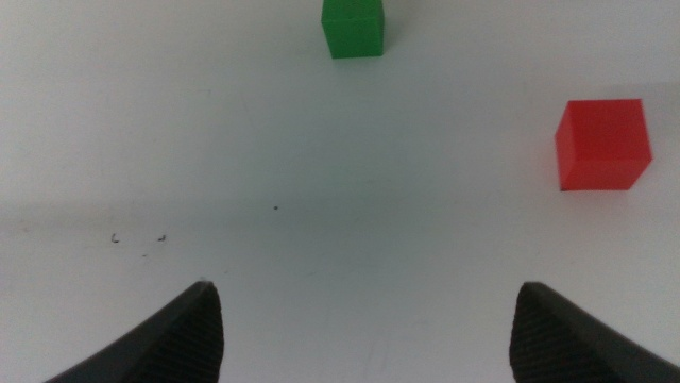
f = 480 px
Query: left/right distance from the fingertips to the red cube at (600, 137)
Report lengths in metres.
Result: right: 0.175 metres
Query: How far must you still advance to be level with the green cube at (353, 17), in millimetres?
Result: 350 millimetres
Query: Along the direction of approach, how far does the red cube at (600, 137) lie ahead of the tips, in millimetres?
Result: 230 millimetres
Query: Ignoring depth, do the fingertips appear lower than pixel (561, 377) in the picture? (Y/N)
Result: N
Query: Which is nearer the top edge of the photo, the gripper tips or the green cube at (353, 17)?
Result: the green cube at (353, 17)
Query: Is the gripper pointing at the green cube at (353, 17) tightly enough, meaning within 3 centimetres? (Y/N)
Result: N
